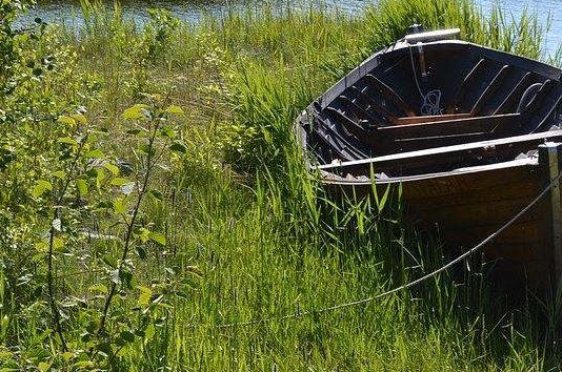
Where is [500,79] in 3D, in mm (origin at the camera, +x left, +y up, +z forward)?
(-1793, 874, 8099)

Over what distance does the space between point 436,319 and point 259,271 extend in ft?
3.18

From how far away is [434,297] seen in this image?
5.54 m

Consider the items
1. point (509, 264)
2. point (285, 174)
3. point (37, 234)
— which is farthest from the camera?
point (285, 174)

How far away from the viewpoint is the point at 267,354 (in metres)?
4.71

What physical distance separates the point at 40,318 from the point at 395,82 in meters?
4.81

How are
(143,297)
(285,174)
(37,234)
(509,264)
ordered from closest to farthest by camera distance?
(143,297) < (37,234) < (509,264) < (285,174)

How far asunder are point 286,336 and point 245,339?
219 mm

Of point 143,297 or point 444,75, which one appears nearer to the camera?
point 143,297

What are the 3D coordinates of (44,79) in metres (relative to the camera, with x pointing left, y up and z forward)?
(1.57, 0.71, 6.81)

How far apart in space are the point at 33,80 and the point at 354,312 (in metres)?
2.17

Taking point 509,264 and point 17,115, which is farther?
point 509,264

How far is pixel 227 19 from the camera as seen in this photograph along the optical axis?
12844mm

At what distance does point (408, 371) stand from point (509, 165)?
1.38 metres

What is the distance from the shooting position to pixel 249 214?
6400mm

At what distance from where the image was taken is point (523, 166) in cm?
523

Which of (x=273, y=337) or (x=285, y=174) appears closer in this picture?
(x=273, y=337)

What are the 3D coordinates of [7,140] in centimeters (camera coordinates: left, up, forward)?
(120, 20, 451)

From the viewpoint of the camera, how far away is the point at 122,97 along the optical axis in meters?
9.63

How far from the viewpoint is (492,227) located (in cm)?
560

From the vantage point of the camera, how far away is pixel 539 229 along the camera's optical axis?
17.7 ft

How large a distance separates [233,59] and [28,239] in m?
6.68

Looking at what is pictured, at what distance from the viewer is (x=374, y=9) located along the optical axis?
11159mm
